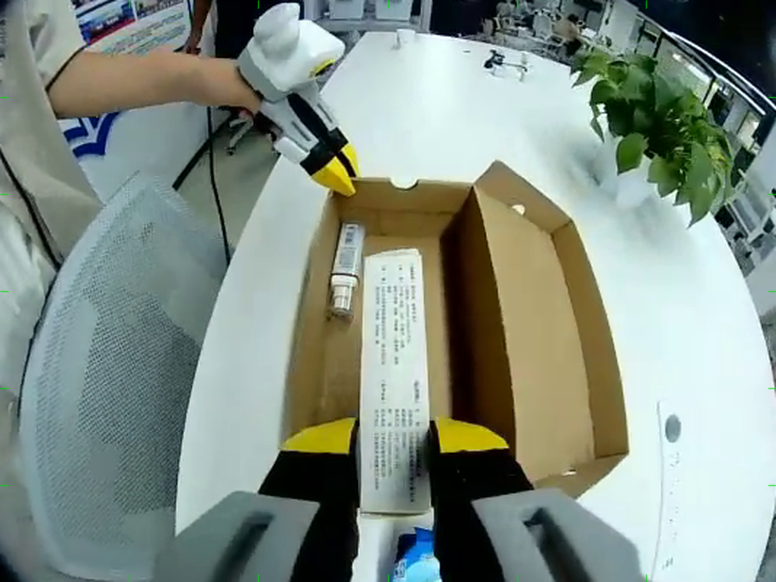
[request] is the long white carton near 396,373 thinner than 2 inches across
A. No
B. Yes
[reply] B
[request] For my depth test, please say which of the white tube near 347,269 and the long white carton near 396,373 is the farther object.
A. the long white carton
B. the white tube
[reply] B
